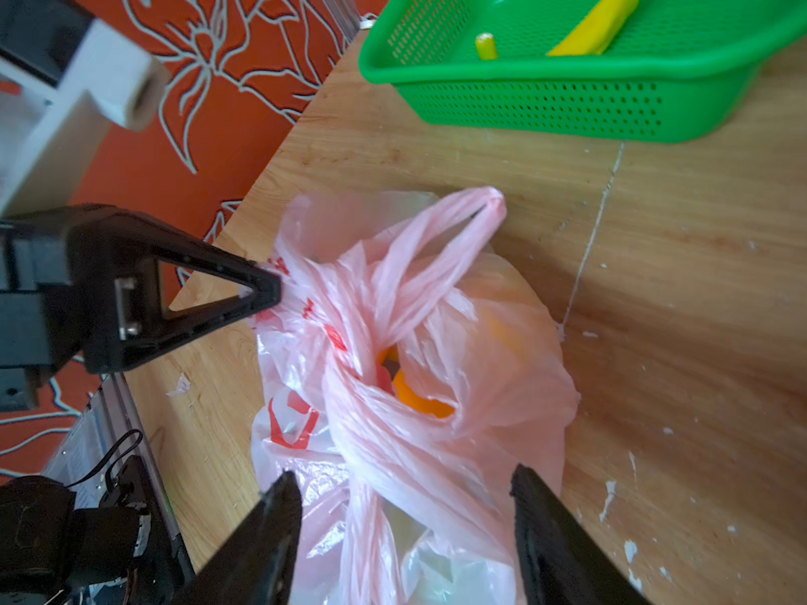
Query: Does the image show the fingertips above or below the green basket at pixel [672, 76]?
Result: below
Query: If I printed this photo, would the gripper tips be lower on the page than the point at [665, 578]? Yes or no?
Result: no
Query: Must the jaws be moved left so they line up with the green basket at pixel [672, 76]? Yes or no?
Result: no
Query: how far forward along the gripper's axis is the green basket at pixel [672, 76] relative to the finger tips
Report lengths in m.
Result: approx. 0.161 m
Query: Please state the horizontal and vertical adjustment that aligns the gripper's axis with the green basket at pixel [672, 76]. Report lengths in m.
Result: right 0.155 m, up 0.104 m
